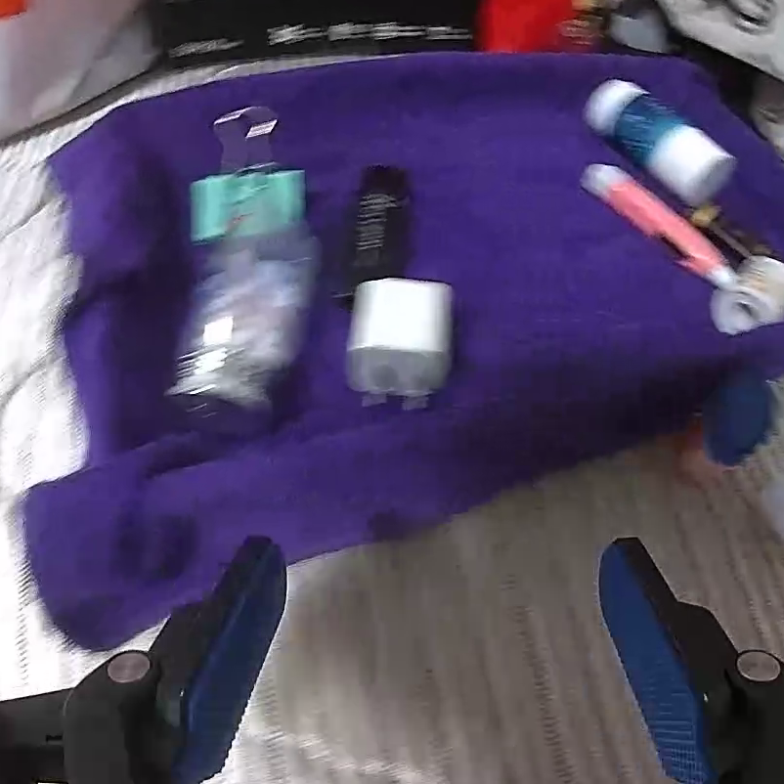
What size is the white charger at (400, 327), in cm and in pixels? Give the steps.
Actual size ≈ 3.9 cm
Endpoints: (395, 396), (404, 279)
Size in the image = √((404 − 395)² + (396 − 279)²) = 117 px
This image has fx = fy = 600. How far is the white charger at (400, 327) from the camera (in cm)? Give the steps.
Distance from the camera = focal length × actual size ÷ size in the image = 600 × 3.9 ÷ 117 = 20.0 cm
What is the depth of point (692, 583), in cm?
18.2
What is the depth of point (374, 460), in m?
0.158
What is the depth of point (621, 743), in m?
0.151
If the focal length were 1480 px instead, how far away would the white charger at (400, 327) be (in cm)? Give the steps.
Distance from the camera = focal length × actual size ÷ size in the image = 1480 × 3.9 ÷ 117 = 49.3 cm
